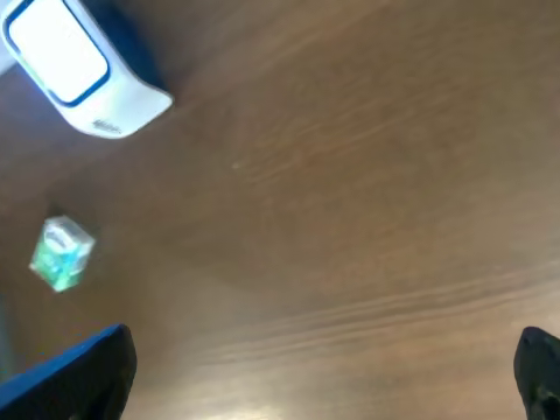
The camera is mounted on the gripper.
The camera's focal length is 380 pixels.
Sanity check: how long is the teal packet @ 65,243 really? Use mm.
80
